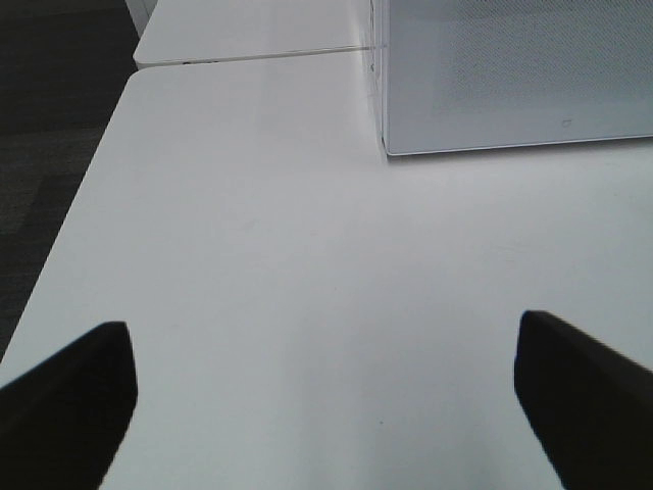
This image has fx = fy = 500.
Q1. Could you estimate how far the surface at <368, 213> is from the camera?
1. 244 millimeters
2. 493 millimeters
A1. 2

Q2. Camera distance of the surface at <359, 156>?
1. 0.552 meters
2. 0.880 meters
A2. 1

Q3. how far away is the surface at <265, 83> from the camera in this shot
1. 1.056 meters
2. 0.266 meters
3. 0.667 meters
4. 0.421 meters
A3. 3

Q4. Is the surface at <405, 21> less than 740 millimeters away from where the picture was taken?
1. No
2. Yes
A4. 2

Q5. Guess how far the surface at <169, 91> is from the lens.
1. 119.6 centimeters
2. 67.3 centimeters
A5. 2

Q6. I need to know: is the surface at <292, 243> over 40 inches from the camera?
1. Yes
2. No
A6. 2

